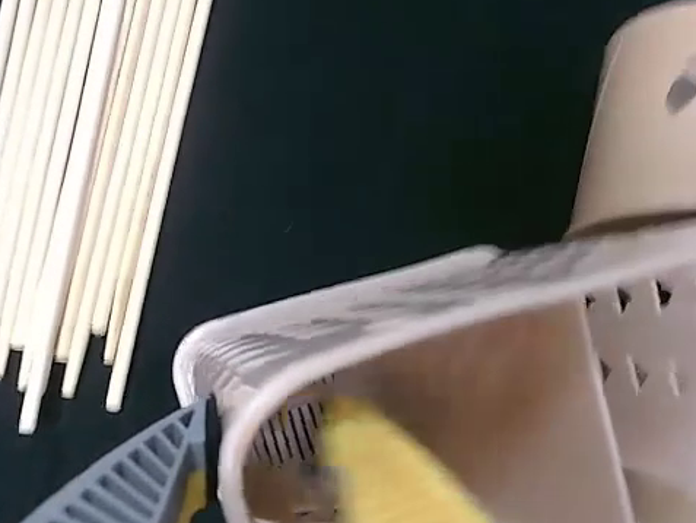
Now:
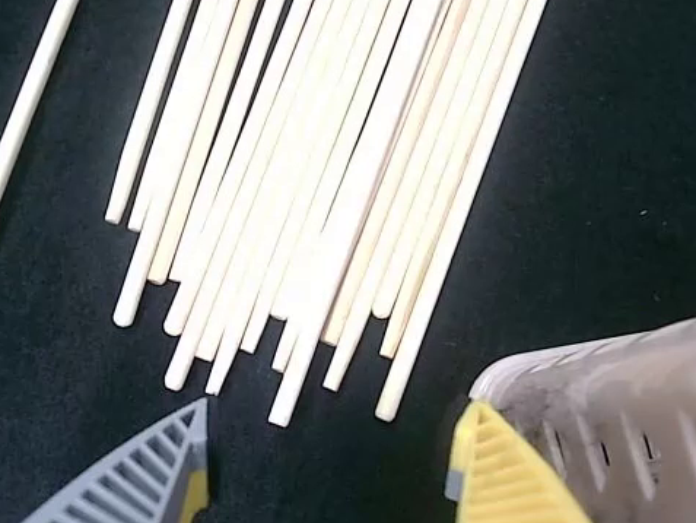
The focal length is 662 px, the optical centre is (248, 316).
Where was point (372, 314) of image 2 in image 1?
[92, 333]
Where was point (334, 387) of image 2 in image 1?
[70, 395]
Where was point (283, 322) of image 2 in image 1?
[20, 351]
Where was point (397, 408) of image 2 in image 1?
[122, 400]
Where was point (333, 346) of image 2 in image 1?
[63, 364]
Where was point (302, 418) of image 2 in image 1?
[46, 425]
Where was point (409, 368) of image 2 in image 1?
[126, 369]
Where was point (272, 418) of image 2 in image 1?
[20, 430]
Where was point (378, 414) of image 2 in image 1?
[108, 408]
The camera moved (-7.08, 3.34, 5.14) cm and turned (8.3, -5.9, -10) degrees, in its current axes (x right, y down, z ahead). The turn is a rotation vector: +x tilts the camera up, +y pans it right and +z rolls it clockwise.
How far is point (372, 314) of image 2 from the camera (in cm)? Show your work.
Match in image 1: (92, 333)
Lens distortion: small
Without the rotation = (92, 333) rotated by (-8.3, 5.9, 10) degrees = (152, 407)
Disparity in x = 152 - 372 = -220 px
Pixels from centre = 152 - 248 = -96 px
Depth = (focal length * move right - pixels from centre * move ahead) / disparity = (662 * (-7.08) - (-96) * 5.14) / (-220) = (-4686.96 - (-493.44)) / (-220) = -4193.52 / (-220) = 19.1 cm
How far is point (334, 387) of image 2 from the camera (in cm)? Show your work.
Match in image 1: (70, 395)
Lens distortion: small
Without the rotation = (70, 395) rotated by (-8.3, 5.9, 10) degrees = (118, 465)
Disparity in x = 118 - 334 = -216 px
Pixels from centre = 118 - 248 = -130 px
Depth = (focal length * move right - pixels from centre * move ahead) / disparity = (662 * (-7.08) - (-130) * 5.14) / (-216) = (-4686.96 - (-668.2)) / (-216) = -4018.76 / (-216) = 18.6 cm
